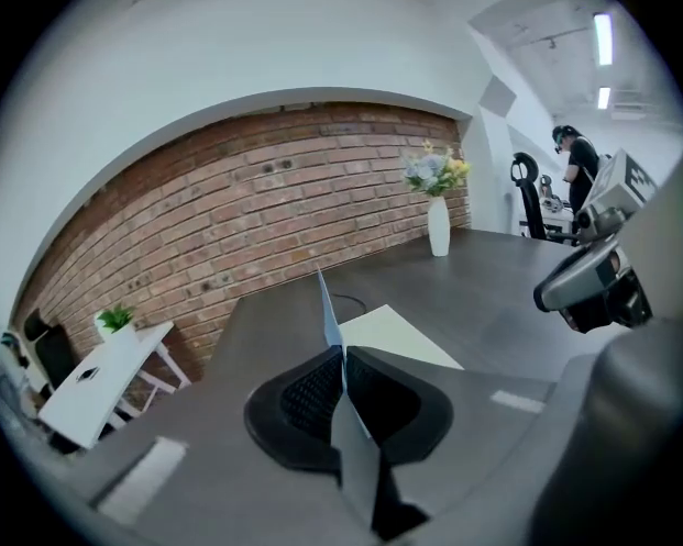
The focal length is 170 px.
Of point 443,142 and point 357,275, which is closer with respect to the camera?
point 357,275

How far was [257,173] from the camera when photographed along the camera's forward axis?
507 mm

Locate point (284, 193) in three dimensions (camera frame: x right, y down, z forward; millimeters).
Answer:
(-211, -291, 559)

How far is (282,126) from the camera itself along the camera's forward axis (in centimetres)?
47.7

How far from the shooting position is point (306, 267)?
0.663 meters

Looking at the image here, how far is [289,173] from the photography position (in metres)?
0.542

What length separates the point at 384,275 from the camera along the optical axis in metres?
0.514

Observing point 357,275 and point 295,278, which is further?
point 295,278

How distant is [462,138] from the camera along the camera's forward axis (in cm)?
70.4

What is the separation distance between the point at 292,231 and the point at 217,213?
28.7cm

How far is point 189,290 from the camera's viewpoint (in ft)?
1.746

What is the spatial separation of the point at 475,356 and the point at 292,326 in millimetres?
367

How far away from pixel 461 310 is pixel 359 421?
0.900 feet

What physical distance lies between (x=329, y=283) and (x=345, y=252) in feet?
0.664

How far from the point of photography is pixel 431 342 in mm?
240

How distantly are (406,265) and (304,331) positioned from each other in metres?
0.392

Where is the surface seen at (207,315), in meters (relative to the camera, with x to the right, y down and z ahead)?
(-0.565, 0.183, 0.580)

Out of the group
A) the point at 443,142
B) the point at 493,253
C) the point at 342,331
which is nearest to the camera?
the point at 342,331

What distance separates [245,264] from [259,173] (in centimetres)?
34.2

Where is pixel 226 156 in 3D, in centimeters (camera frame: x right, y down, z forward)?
(-41.5, -41.7, 45.0)

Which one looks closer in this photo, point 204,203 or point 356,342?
point 356,342

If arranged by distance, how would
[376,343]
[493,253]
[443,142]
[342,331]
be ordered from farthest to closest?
[443,142], [493,253], [342,331], [376,343]

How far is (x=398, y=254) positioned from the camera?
0.654 metres
